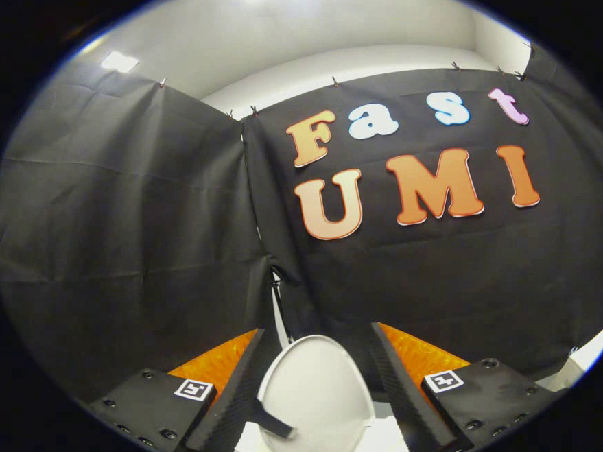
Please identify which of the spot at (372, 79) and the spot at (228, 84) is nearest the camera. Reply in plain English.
The nearer one is the spot at (372, 79).
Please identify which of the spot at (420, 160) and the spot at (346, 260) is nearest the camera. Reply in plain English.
The nearer one is the spot at (420, 160).
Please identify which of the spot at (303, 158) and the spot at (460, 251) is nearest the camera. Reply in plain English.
The nearer one is the spot at (460, 251).
